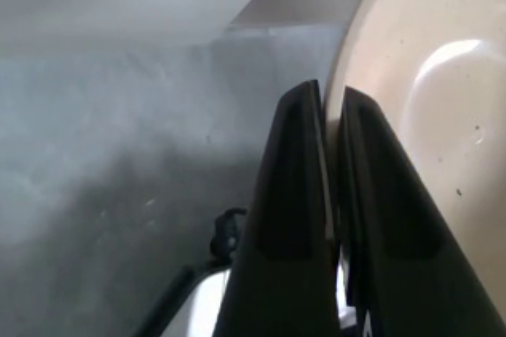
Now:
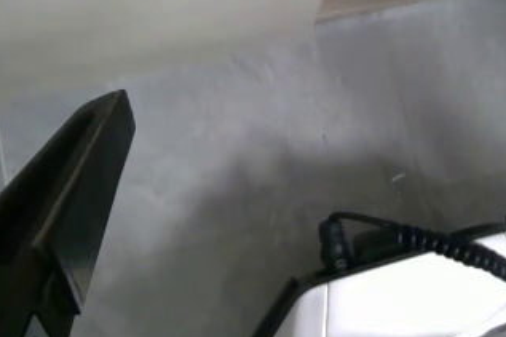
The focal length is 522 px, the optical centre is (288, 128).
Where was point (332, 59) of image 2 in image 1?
[222, 66]
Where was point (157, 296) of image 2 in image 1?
[24, 288]
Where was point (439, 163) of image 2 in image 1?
hidden
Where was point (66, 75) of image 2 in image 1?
out of view
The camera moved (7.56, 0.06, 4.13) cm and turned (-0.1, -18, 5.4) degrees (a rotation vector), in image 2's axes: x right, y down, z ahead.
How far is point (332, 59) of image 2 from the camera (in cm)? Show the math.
In image 1: (222, 66)
Lens distortion: small
Corrected for the turn = (222, 66) rotated by (0.1, 18, -5.4) degrees = (382, 63)
Disparity in x = 382 - 332 = 50 px
Pixels from centre = 382 - 288 = 94 px
Depth = (focal length * move right - pixels from centre * move ahead) / disparity = (522 * 7.56 - 94 * 4.13) / 50 = (3946.32 - 388.22) / 50 = 3558.1 / 50 = 71.2 cm
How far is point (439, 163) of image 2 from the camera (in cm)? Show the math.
In image 1: hidden, so can't triangulate
Depth by eye ~ 72.6 cm
